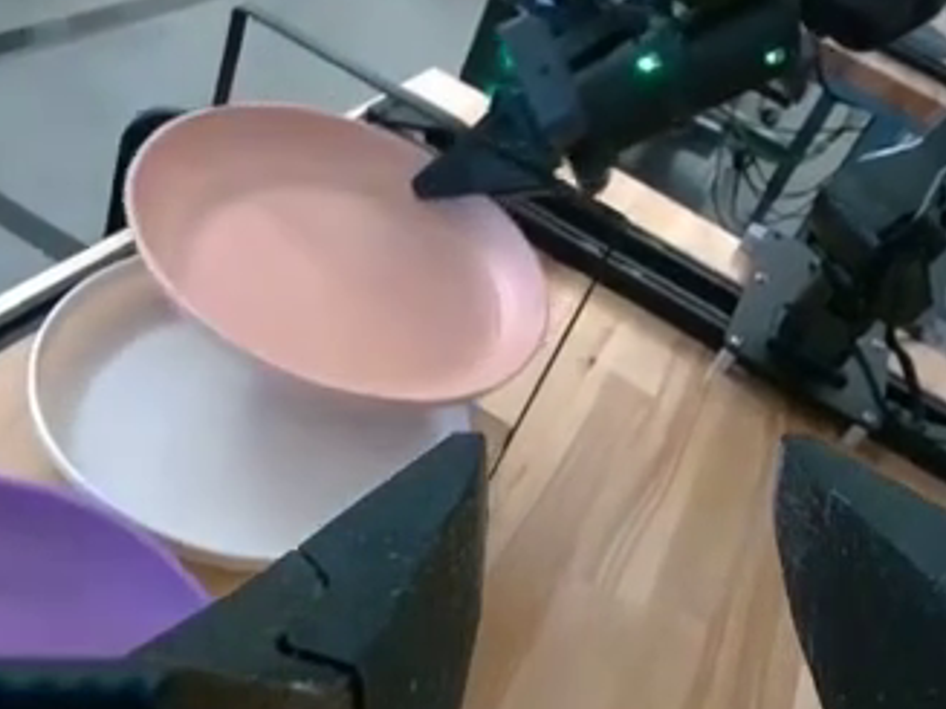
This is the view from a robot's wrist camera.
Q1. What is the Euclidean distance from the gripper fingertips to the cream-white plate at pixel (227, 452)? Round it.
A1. 0.33 meters.

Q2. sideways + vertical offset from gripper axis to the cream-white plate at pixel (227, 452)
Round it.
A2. Left 0.15 meters, then down 0.14 meters.

